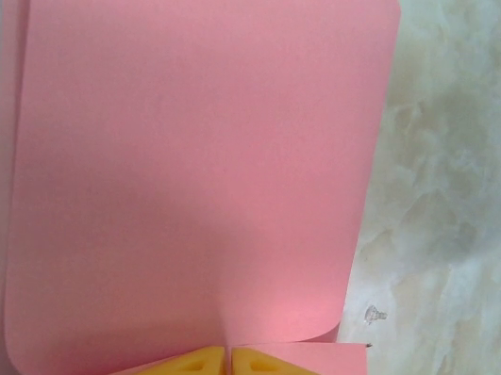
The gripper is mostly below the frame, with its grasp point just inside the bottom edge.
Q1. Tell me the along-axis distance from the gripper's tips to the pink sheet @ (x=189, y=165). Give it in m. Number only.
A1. 0.008

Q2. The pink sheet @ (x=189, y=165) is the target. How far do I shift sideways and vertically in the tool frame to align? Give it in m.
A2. left by 0.008; up by 0.049

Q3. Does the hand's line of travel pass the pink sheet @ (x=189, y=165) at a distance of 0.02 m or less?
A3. No.

